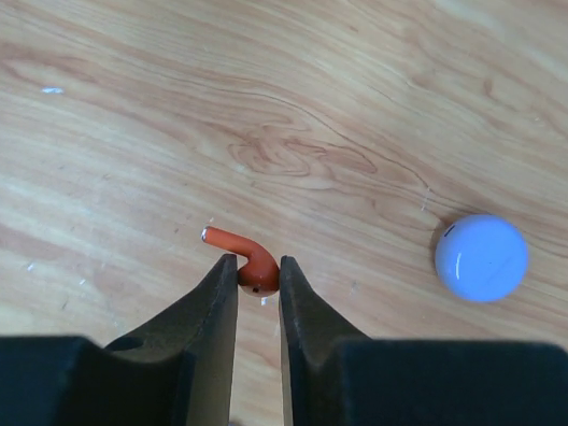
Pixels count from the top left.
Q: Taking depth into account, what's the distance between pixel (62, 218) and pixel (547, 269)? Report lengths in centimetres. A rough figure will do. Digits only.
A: 28
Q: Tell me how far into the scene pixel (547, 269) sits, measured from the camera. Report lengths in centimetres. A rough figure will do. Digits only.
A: 25
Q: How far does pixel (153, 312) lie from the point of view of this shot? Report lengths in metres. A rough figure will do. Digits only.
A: 0.24
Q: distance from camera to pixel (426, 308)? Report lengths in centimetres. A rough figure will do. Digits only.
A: 25
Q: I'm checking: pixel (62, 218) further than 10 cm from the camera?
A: Yes
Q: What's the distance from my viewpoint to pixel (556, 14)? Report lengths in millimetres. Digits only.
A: 230
